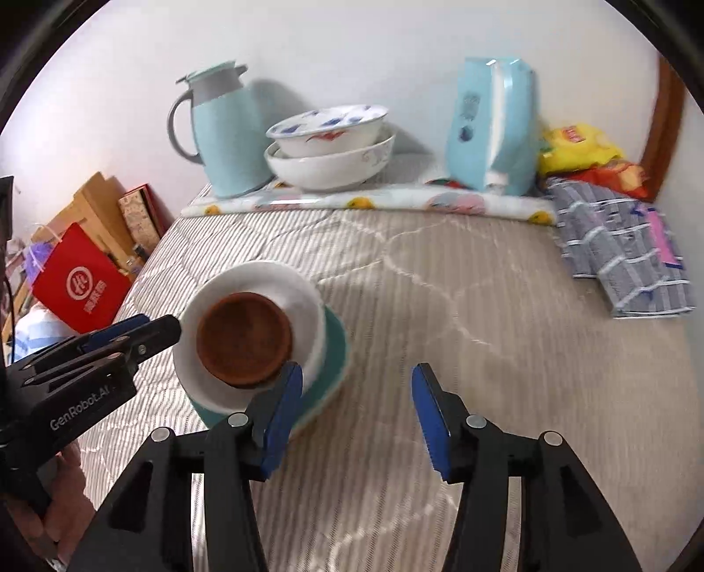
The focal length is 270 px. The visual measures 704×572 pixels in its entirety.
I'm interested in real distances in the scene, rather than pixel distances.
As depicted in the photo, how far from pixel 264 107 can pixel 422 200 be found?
1.188ft

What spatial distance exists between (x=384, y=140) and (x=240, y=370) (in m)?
0.34

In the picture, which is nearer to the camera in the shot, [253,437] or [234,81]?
[253,437]

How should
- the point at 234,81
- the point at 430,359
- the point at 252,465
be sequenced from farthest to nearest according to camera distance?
the point at 234,81 > the point at 430,359 > the point at 252,465

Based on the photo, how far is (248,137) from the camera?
1.160 ft

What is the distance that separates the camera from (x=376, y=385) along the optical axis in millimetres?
216

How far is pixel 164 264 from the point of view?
1.137 feet

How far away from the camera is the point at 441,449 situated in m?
0.07

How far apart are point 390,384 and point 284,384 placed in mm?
135

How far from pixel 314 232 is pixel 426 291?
0.16m

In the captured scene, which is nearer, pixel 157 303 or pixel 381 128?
pixel 157 303

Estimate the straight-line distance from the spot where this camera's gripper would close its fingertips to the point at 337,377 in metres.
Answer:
0.06

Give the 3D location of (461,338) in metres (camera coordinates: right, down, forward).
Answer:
(0.093, 0.034, 0.230)

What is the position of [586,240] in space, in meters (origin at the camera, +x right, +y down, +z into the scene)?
(0.261, -0.069, 0.221)

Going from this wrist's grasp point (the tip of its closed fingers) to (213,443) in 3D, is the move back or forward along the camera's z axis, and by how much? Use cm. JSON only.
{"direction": "back", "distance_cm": 6.7}

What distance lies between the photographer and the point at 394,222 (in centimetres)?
32.7

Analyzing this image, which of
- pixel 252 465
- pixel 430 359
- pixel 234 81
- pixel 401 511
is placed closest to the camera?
pixel 252 465

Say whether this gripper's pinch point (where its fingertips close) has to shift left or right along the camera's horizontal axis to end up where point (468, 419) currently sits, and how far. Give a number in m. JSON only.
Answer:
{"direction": "right", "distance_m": 0.034}

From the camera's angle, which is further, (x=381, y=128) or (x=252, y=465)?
(x=381, y=128)

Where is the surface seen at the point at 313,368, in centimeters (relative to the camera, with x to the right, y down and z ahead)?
(-2.8, 4.4, 16.6)

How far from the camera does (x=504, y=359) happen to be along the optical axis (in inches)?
8.37

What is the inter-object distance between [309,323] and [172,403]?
187 millimetres

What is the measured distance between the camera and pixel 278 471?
0.587ft

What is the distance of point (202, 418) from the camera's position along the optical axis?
17.1 centimetres

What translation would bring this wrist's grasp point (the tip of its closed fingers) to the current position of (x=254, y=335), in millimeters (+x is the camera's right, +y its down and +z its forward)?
(-79, -10, 63)

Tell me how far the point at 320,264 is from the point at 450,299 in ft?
0.48

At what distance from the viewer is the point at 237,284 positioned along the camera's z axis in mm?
204
